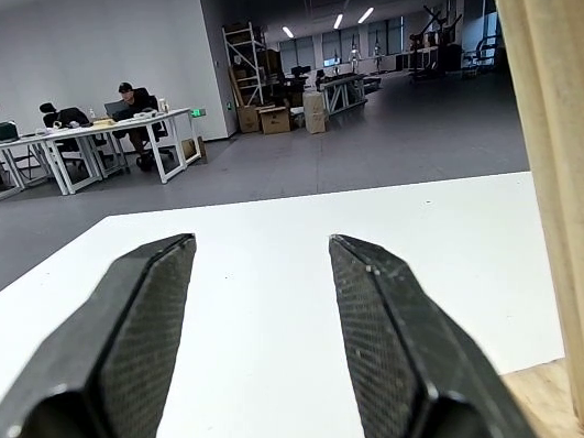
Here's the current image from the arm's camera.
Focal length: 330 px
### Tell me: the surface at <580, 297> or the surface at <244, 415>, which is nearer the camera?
the surface at <580, 297>

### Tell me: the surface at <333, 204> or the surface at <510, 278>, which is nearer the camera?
the surface at <510, 278>

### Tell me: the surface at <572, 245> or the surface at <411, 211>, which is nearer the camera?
the surface at <572, 245>

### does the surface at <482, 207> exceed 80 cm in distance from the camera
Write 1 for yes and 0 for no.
0

